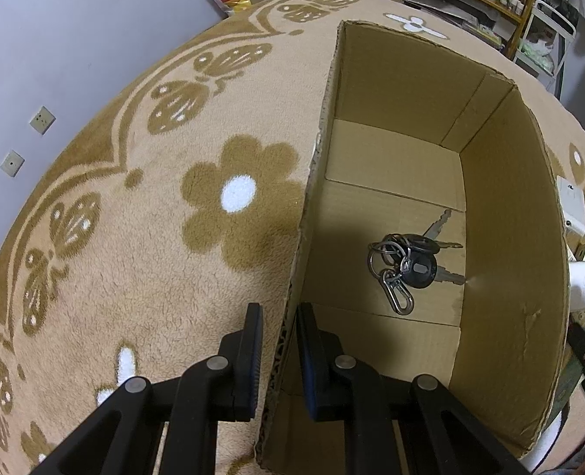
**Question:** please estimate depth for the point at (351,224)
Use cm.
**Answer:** about 20.3 cm

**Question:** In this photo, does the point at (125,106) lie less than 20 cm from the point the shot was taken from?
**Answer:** no

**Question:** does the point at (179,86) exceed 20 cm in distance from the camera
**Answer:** yes

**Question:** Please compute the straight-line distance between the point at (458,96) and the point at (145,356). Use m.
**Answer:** about 0.325 m

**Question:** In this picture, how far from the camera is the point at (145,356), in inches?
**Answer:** about 6.9 in

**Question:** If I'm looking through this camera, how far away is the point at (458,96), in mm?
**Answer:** about 161 mm

